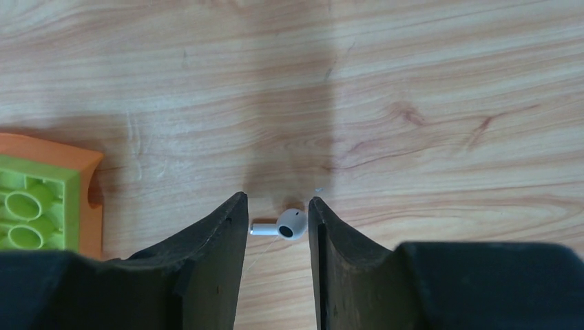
Find the distance between the surface at (332, 194) and the camera. Report lengths in centimetres.
around 15.7 cm
Could you estimate how far the surface at (226, 89) is from the camera? Report lengths in centimetres.
around 13.2 cm
Is distance camera to the surface at (304, 272) smaller than 10 cm?
nope
Estimate depth: the surface at (257, 224). Report lengths in centimetres.
around 16.1 cm
